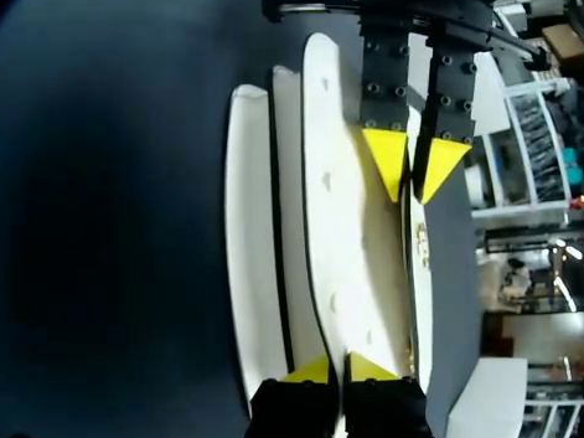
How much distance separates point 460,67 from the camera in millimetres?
93

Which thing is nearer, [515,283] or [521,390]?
[521,390]

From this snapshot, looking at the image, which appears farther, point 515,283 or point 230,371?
point 515,283

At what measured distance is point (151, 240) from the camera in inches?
4.12

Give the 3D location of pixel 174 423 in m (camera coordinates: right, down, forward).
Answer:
(-0.061, 0.091, 0.087)

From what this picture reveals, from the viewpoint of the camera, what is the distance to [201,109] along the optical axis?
0.129 meters

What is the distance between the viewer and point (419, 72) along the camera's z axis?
0.332m

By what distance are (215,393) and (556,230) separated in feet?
9.820

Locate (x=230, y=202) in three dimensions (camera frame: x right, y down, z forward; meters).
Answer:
(-0.032, -0.009, 0.132)

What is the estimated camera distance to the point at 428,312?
0.143 meters

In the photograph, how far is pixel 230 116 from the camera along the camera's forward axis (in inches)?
5.51

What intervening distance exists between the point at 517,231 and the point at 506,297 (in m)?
1.775

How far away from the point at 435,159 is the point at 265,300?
0.113 metres

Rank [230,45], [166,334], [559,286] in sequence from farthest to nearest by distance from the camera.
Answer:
[559,286] > [230,45] > [166,334]

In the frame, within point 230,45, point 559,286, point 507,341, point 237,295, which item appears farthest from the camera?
point 507,341

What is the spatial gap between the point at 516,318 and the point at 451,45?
4.494 meters

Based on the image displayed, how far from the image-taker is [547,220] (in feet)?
5.438

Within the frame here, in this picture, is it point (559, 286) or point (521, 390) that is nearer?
point (521, 390)

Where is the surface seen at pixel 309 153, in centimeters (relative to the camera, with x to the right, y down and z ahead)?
(0.6, -2.5, 9.6)

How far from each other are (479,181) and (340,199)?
2503 millimetres

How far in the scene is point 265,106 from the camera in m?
0.155

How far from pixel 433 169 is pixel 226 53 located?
14.3 cm

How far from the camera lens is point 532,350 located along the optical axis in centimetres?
231.1
